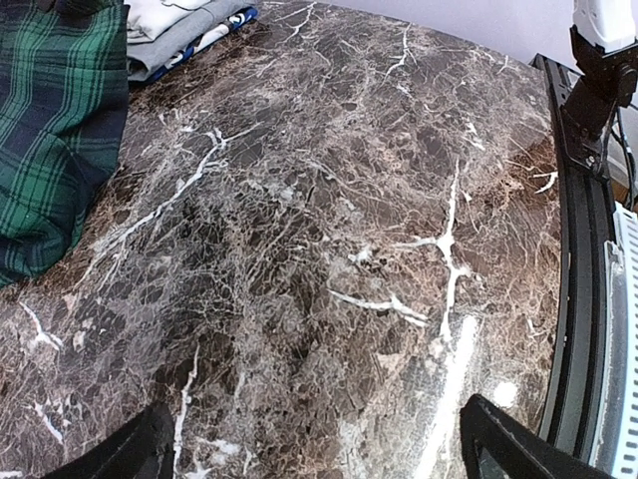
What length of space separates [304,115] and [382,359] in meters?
0.243

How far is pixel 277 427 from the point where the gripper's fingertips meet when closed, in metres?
0.113

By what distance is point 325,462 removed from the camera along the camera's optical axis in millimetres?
175

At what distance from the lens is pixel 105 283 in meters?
0.233

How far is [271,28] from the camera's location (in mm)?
446

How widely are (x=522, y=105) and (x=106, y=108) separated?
46.6cm

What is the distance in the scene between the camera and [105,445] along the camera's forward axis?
0.062m

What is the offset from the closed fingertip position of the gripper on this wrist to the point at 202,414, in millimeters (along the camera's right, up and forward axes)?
(-70, -55, 96)

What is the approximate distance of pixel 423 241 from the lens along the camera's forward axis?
25.5 cm

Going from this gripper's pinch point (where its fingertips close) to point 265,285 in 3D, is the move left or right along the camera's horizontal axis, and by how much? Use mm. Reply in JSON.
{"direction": "left", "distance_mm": 34}

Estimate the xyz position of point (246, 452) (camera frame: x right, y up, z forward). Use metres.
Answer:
(-0.038, -0.128, 0.177)

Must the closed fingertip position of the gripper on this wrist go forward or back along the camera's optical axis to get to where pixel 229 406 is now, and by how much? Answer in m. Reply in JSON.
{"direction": "forward", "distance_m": 0.099}

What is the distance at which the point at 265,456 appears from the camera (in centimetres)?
17.6

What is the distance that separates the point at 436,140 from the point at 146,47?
34.9cm

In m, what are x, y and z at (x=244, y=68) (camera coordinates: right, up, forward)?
(-0.081, 0.213, 0.382)

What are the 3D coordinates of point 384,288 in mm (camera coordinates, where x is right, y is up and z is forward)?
(52, -34, 235)

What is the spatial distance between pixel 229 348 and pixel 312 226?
0.361 ft

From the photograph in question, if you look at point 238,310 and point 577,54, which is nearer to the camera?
point 238,310

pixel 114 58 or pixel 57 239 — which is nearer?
pixel 114 58

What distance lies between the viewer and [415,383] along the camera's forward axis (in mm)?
200

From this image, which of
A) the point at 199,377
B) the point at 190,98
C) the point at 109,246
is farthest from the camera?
the point at 190,98

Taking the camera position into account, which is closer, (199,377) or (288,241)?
(199,377)

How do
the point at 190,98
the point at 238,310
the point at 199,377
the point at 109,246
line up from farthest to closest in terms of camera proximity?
the point at 190,98 → the point at 109,246 → the point at 238,310 → the point at 199,377

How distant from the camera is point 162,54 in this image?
1.084 ft

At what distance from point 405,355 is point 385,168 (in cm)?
16.3

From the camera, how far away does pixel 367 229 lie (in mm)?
261

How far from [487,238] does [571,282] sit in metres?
0.091
